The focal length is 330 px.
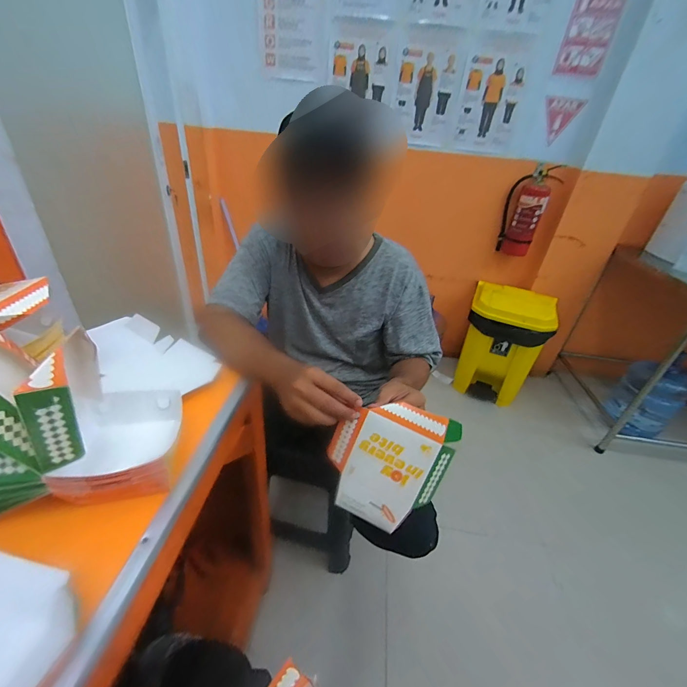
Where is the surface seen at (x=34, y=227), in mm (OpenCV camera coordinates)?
(-765, -288, 813)

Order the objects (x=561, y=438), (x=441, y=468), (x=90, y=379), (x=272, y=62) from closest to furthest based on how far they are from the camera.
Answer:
1. (x=90, y=379)
2. (x=441, y=468)
3. (x=272, y=62)
4. (x=561, y=438)

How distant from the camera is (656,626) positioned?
1.57 m

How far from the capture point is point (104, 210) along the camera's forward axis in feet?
4.40

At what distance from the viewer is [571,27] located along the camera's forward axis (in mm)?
1310

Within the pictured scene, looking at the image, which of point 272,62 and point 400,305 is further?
point 272,62

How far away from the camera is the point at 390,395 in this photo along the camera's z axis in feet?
1.66

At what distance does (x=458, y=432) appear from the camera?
448 millimetres

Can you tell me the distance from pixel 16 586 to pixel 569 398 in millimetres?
2096

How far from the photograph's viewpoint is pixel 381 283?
684mm

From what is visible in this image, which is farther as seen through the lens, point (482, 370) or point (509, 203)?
point (482, 370)

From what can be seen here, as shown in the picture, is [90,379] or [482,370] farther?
[482,370]

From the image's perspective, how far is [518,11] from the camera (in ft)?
4.16

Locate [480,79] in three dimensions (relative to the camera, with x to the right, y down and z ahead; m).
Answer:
(0.572, -1.100, 1.367)

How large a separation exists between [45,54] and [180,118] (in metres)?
0.47

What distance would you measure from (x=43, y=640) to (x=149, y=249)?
5.108 ft

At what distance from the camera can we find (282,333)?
0.77m

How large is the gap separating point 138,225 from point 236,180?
0.52 meters

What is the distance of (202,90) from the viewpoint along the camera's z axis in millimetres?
1434

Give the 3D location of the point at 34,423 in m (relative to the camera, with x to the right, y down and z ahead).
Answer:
(-0.269, 0.069, 0.285)

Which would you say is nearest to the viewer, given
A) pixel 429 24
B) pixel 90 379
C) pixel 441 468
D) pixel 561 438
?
pixel 90 379

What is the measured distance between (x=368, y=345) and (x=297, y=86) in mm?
1424

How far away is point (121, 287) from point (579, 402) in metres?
2.31
